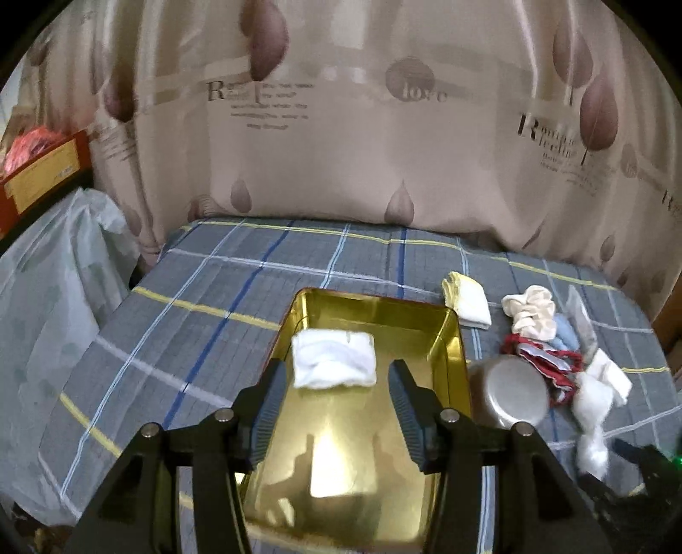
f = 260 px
Question: Not the length, the width: how wide is the white sock at pixel [335, 358] (meters)?
Answer: 0.078 m.

Question: Length of the straight line joining the gold tin tray at pixel [451, 341] and the white sock at pixel [335, 358] (meters)?
Answer: 0.124 m.

Question: The curtain at pixel [341, 128] and the gold tin tray at pixel [451, 341]: which of them is farther from the lens?
Answer: The curtain.

